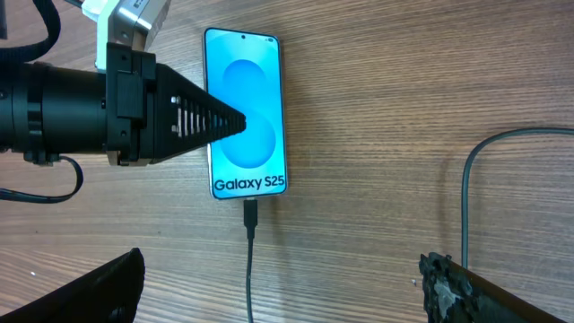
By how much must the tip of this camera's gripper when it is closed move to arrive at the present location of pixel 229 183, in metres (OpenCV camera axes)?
(-0.046, -0.016, 0.148)

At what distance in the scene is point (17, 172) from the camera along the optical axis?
41.9 cm

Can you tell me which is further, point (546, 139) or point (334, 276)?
point (334, 276)

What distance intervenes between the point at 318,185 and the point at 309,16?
0.154 meters

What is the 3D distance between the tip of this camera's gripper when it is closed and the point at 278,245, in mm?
189

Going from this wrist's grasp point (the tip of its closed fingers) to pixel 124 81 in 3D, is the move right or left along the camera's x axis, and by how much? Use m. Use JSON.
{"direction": "left", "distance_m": 0.097}

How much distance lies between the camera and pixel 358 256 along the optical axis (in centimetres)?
25.2

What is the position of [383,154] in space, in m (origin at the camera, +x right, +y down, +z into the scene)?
(0.083, -0.005, 0.244)

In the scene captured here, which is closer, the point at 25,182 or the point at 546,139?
the point at 546,139

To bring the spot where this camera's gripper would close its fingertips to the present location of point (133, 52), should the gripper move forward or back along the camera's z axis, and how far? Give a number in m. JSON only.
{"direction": "forward", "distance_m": 0.087}

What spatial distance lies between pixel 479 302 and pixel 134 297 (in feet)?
0.312

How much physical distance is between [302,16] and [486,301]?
0.262 m

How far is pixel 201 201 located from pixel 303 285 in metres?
0.134

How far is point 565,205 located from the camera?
20.3cm

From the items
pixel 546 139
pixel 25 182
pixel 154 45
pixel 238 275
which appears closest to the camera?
pixel 546 139

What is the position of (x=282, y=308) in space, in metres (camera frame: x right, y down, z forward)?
(-0.001, 0.141, 0.278)

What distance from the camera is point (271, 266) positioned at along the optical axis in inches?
11.07

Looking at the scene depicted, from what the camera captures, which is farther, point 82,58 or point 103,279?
point 82,58

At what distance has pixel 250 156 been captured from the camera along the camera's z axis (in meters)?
0.253

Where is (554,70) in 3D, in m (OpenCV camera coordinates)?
(0.191, -0.064, 0.204)

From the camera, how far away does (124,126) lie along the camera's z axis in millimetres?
174

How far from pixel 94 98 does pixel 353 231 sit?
0.711 feet

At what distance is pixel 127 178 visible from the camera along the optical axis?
1.129 feet

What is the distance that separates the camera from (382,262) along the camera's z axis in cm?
24.6

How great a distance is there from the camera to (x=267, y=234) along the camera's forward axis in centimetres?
28.2

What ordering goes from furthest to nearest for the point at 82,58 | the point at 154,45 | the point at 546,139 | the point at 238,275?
the point at 82,58
the point at 154,45
the point at 238,275
the point at 546,139

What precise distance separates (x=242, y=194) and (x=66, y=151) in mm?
126
